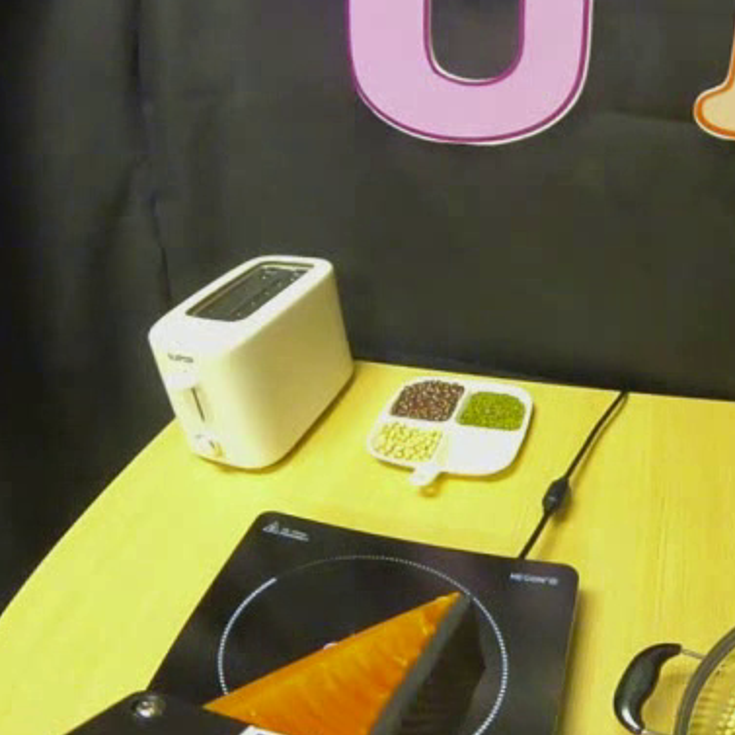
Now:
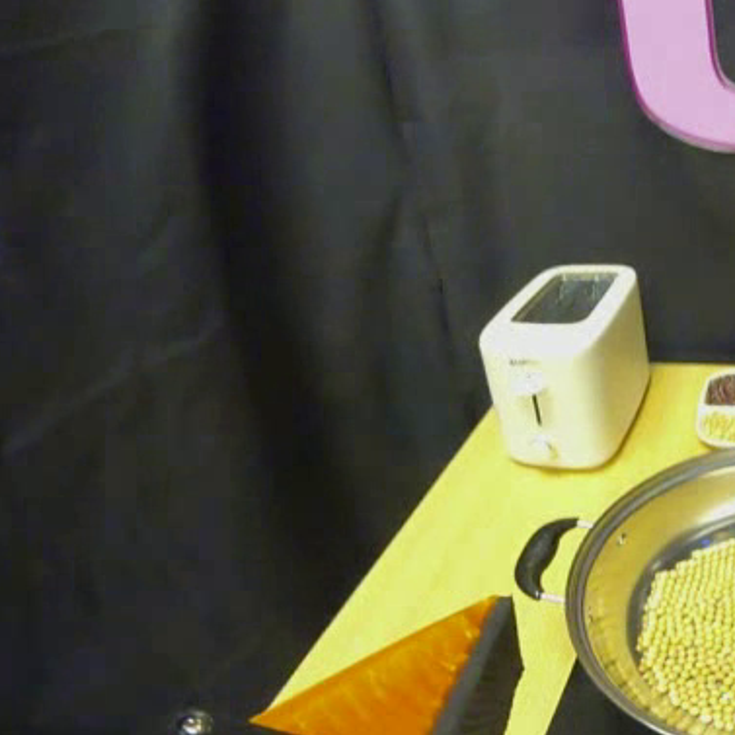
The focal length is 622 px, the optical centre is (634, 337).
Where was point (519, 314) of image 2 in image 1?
[197, 307]
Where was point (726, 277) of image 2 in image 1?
[439, 278]
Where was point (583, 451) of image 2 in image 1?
[247, 451]
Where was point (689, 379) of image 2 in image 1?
[388, 383]
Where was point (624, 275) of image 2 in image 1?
[318, 270]
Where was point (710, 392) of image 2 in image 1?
[399, 400]
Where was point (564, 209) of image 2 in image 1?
[286, 197]
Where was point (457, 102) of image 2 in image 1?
[194, 82]
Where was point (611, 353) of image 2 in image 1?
[272, 354]
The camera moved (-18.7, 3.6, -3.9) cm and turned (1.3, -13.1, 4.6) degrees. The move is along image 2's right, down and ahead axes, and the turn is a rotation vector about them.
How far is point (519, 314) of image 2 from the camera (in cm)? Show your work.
Same point in image 1: (197, 307)
Lens distortion: too large to triangulate
Estimated depth ≈ 62.7 cm
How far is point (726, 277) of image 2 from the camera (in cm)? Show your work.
Same point in image 1: (439, 278)
Lens distortion: too large to triangulate
Estimated depth ≈ 72.9 cm
